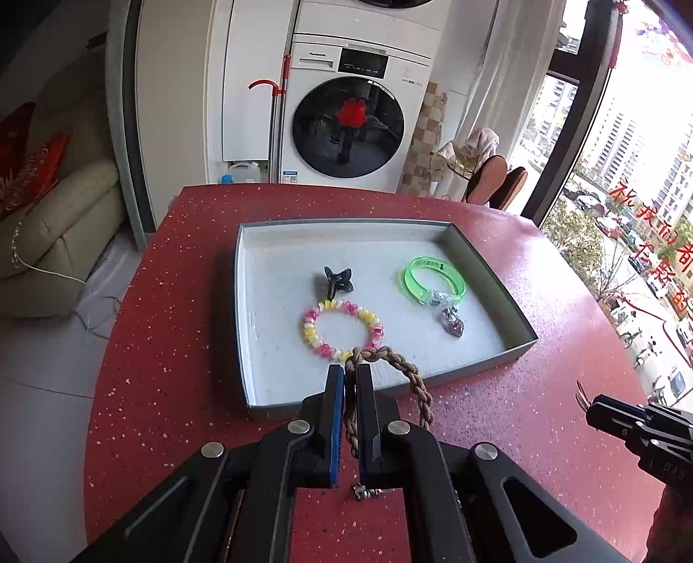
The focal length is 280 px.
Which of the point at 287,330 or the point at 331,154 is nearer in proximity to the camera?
the point at 287,330

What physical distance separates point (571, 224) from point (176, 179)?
4.985m

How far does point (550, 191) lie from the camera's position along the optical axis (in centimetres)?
91.8

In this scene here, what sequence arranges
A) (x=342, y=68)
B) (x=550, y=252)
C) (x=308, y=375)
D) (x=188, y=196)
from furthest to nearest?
(x=342, y=68)
(x=550, y=252)
(x=188, y=196)
(x=308, y=375)

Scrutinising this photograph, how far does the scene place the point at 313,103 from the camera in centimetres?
99.2

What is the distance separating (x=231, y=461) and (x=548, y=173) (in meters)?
1.330

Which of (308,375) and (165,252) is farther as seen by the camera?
(165,252)

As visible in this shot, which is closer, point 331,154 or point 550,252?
point 550,252

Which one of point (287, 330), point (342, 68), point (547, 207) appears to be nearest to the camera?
point (287, 330)

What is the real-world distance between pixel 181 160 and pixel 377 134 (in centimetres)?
82.8

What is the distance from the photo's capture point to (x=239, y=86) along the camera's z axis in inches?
35.00

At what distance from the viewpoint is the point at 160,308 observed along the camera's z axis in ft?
0.795

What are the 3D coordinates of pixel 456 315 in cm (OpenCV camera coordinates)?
(11.8, 3.5, 28.0)

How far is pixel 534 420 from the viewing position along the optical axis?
21.3 centimetres

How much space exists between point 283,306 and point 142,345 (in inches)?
5.87

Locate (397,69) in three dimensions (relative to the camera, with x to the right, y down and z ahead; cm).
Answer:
(21.0, -91.1, 92.0)

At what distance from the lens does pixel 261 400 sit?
0.643 ft

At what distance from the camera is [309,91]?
0.952 metres

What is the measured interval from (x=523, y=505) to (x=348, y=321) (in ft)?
0.747

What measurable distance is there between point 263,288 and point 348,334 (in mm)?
101

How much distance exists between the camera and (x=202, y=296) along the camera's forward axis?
0.264 metres

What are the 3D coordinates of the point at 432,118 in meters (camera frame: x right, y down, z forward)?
(0.419, -0.815, 1.164)

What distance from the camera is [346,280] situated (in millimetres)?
284
